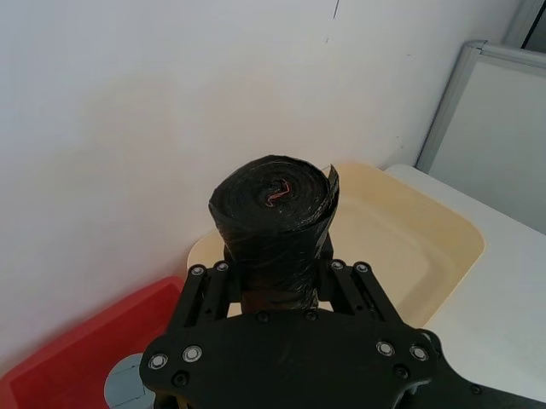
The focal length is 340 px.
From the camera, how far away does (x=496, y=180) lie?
75.7cm

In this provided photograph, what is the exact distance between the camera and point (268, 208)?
0.445 ft

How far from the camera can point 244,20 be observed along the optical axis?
0.296m

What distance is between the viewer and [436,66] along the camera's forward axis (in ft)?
2.084

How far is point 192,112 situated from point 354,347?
0.868ft

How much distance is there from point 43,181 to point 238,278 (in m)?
0.192

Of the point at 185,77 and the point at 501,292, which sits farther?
the point at 501,292

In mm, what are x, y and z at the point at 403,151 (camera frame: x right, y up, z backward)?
(297, 123, -755)

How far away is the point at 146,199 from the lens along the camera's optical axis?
332mm

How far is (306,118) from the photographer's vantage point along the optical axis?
1.446 feet

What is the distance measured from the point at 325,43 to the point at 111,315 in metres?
0.383

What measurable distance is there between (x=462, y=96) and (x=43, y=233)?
796mm

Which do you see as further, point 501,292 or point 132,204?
point 501,292

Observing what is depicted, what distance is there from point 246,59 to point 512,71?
0.613 meters

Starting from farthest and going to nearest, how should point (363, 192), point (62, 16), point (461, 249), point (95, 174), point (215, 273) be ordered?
point (363, 192) > point (461, 249) > point (95, 174) > point (62, 16) > point (215, 273)

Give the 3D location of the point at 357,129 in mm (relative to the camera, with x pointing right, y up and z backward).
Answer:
(139, 126, -550)

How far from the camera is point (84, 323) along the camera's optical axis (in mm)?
341

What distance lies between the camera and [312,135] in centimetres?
47.1

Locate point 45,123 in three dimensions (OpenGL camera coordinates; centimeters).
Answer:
(-15.9, 5.8, -23.3)

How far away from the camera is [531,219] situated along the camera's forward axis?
2.454 feet

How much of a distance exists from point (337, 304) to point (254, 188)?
2.54 inches

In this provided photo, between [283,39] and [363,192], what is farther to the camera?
[363,192]

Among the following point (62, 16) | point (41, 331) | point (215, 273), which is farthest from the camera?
point (41, 331)
